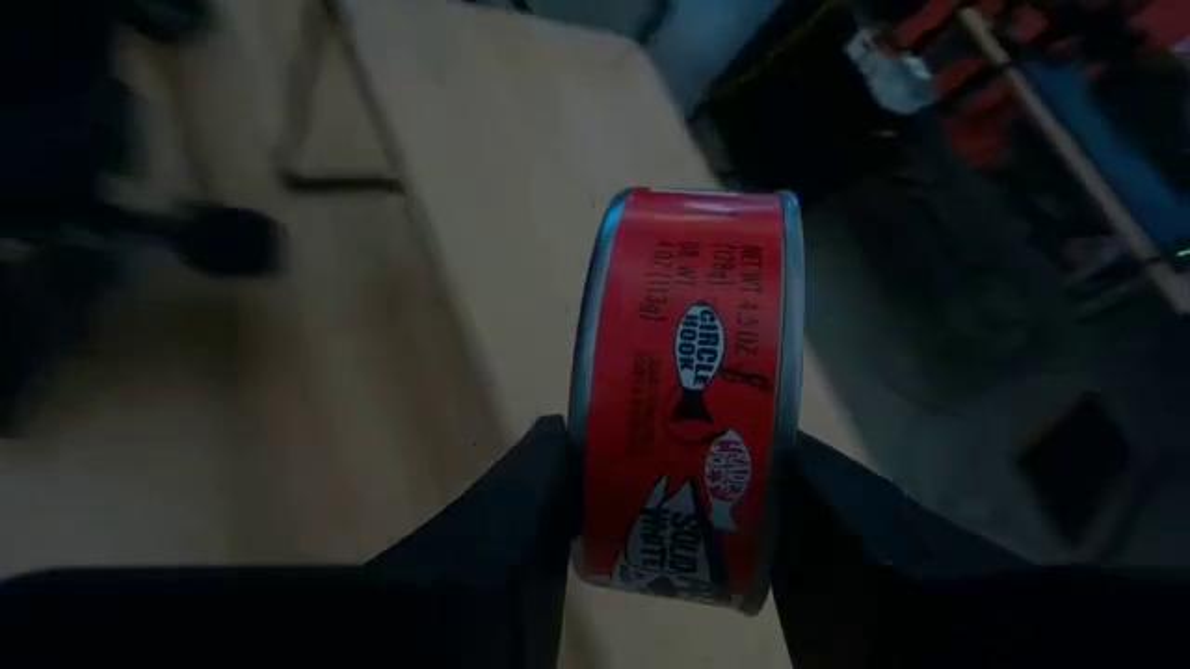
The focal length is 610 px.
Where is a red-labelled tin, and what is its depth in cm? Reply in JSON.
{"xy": [688, 350], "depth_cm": 8.9}
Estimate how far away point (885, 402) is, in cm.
219.1
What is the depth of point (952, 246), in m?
3.016
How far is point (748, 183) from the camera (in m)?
2.348
